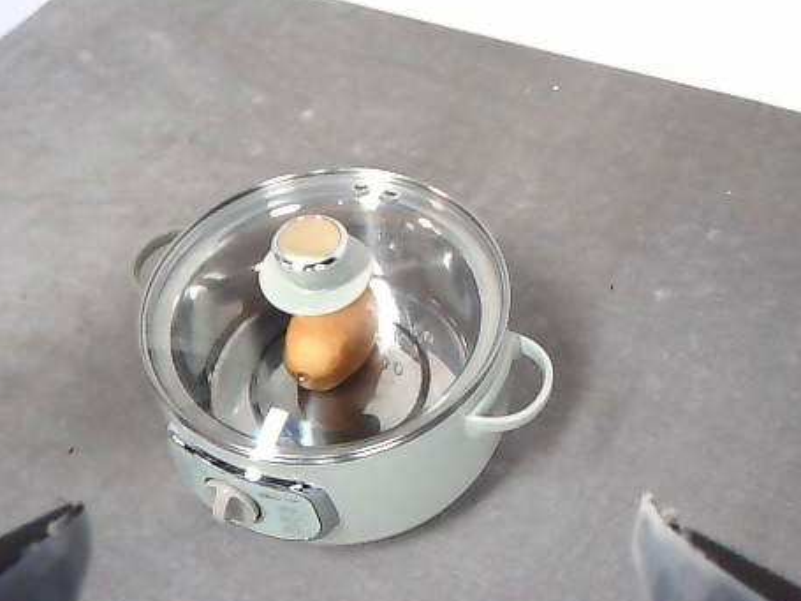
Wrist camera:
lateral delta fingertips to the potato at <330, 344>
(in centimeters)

3.2 centimeters left

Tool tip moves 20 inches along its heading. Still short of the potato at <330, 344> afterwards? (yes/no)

no

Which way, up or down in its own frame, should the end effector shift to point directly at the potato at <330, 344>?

down

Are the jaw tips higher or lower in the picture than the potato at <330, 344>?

lower

